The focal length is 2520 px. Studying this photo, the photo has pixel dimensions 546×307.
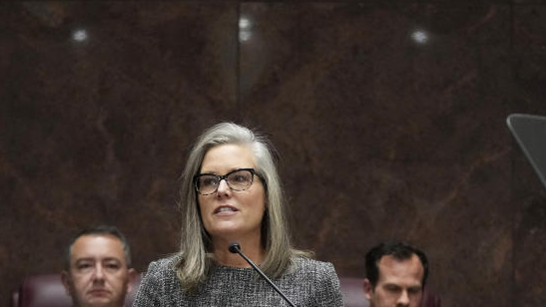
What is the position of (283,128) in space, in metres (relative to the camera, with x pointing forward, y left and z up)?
(11.63, -0.05, 0.12)

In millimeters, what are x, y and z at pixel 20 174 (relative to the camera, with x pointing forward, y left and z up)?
(11566, 1159, -98)

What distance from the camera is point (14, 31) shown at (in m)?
11.6

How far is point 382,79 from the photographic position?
11.7 meters

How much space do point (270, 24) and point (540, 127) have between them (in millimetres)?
6944

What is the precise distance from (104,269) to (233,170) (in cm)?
440

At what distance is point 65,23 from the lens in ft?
38.3

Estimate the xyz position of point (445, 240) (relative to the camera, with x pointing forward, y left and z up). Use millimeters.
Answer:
(11532, -789, -399)

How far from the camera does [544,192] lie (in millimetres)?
11647

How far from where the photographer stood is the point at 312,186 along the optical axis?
38.0ft

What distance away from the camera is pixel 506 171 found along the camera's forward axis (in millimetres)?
11575

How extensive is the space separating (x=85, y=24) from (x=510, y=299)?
2.33 meters

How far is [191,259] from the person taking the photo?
5.33 m

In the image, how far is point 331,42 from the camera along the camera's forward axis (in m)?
11.7

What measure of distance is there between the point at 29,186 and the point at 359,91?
1.58 metres

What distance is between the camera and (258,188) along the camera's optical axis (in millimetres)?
5347

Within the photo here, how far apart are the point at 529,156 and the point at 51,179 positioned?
698cm

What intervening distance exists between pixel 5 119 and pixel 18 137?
102mm
